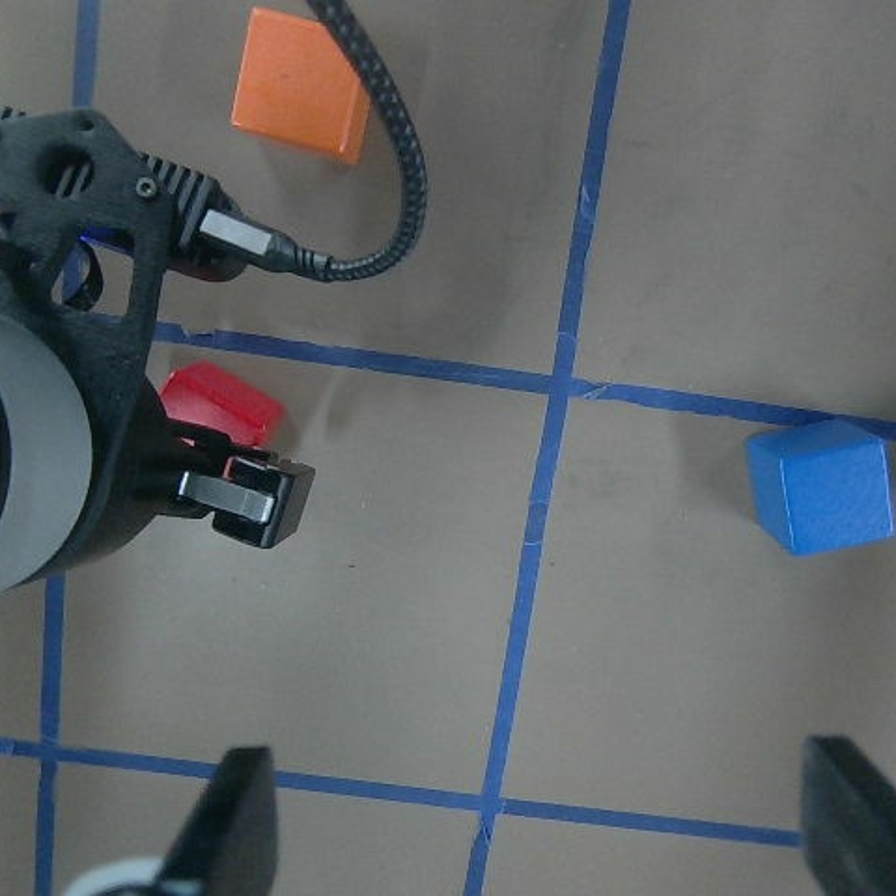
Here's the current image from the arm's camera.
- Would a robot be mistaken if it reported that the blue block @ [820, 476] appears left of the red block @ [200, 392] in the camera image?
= yes
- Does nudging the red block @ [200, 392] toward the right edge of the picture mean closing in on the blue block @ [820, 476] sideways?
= yes
